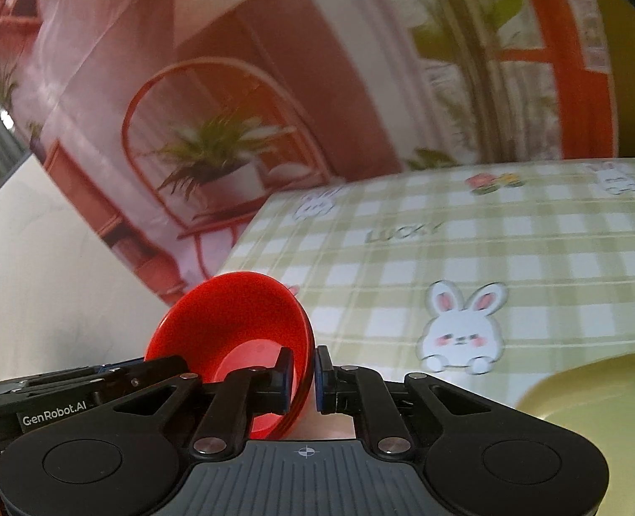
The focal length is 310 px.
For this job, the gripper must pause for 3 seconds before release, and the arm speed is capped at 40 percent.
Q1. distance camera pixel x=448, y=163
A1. 49.5 cm

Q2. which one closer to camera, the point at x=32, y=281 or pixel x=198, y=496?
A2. Pixel x=198, y=496

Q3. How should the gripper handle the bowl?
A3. Hold it firmly but gently by the rim and keep it steady so it doesn't slip or tip.

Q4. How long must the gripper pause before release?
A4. It must pause for 3 seconds before release.

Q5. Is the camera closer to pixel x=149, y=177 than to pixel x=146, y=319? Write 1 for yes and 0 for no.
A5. 1

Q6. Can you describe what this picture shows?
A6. A black robot gripper is at a red bowl near a green-and-white checked cloth with a cartoon rabbit on it, with part of a yellowish-green dish at the right and a backdrop showing a chair and plants behind.

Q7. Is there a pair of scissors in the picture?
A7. No, there isn't.

